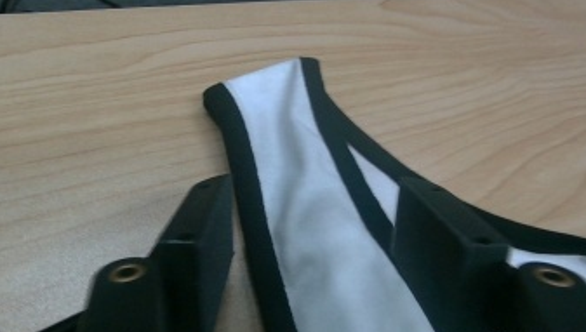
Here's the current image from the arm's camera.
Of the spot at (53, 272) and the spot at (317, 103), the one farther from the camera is the spot at (317, 103).
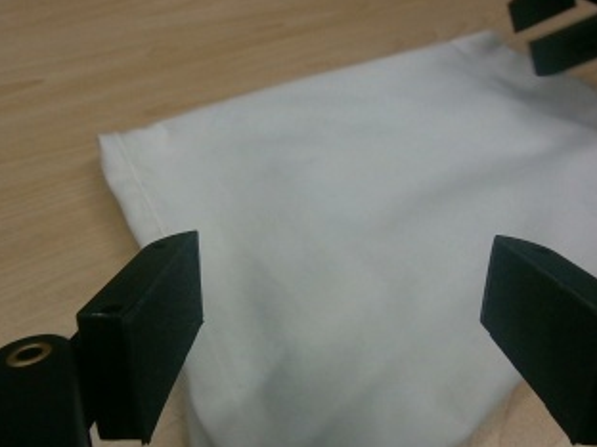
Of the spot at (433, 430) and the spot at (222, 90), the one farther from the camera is the spot at (222, 90).
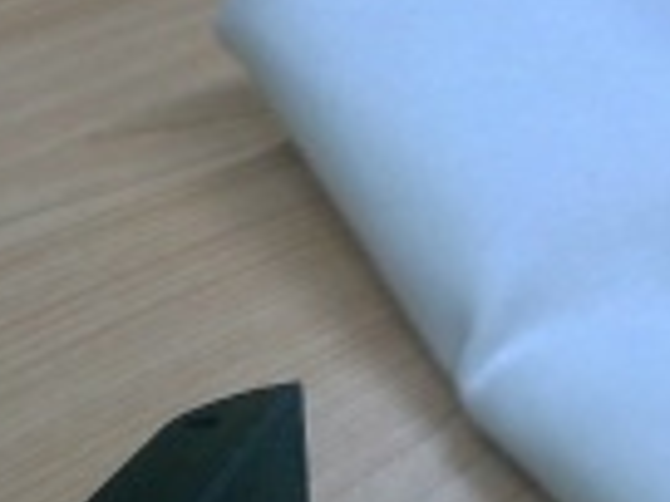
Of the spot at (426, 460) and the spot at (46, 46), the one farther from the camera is the spot at (46, 46).
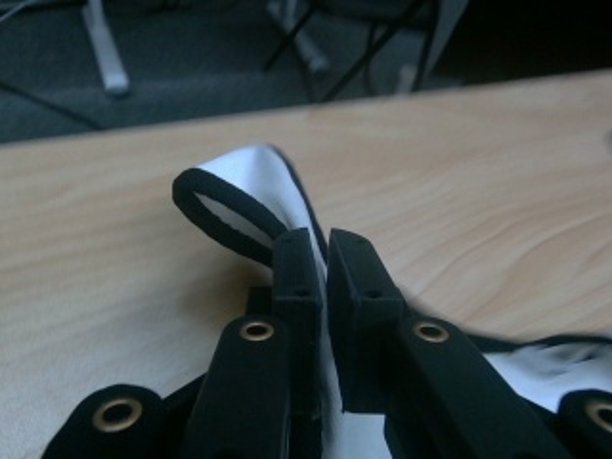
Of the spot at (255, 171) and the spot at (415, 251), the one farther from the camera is the spot at (415, 251).
